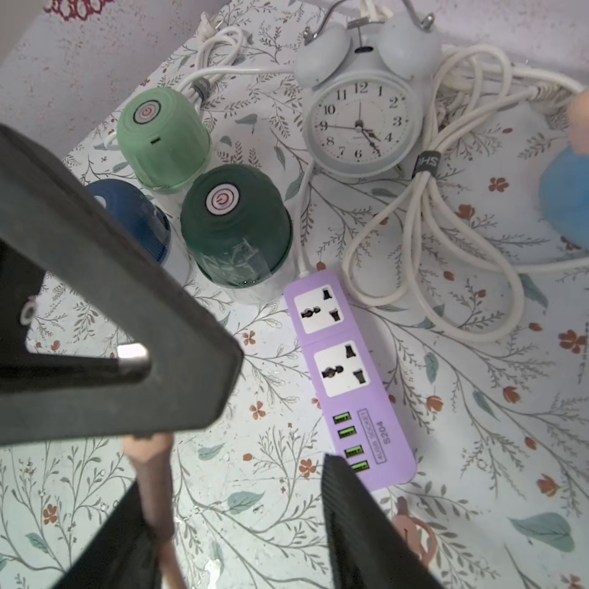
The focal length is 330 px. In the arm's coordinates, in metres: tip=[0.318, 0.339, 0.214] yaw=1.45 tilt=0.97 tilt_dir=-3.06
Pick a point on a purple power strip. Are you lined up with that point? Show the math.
Purple power strip: pixel (366, 434)
Going straight down, the gripper lands at: (316, 473)
Gap right in the image ≈ 0.040 m
Gap up in the image ≈ 0.024 m
Image right, in the arm's axes = (cos(yaw), sin(yaw)) = (cos(1.45), sin(1.45)) = (0.121, 0.993)
Image up, in the arm's axes = (-sin(yaw), cos(yaw)) = (-0.993, 0.121)
Move = gap right × image right + gap up × image up = 0.040 × (0.121, 0.993) + 0.024 × (-0.993, 0.121) = (-0.019, 0.043) m
Goal = tip + move = (0.318, 0.339) + (-0.019, 0.043) = (0.299, 0.382) m
Length of the move = √((-0.019)² + 0.043²) = 0.047 m
Lined up (within 0.02 m)? 0.047 ≥ 0.02, so no
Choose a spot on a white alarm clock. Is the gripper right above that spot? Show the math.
White alarm clock: pixel (363, 66)
Going straight down, the gripper lands at: (316, 473)
Gap right in the image ≈ 0.074 m
Gap up in the image ≈ 0.265 m
Image right, in the arm's axes = (cos(yaw), sin(yaw)) = (cos(1.45), sin(1.45)) = (0.121, 0.993)
Image up, in the arm's axes = (-sin(yaw), cos(yaw)) = (-0.993, 0.121)
Move = gap right × image right + gap up × image up = 0.074 × (0.121, 0.993) + 0.265 × (-0.993, 0.121) = (-0.254, 0.106) m
Goal = tip + move = (0.318, 0.339) + (-0.254, 0.106) = (0.064, 0.445) m
Length of the move = √((-0.254)² + 0.106²) = 0.275 m
Lined up (within 0.02 m)? 0.275 ≥ 0.02, so no
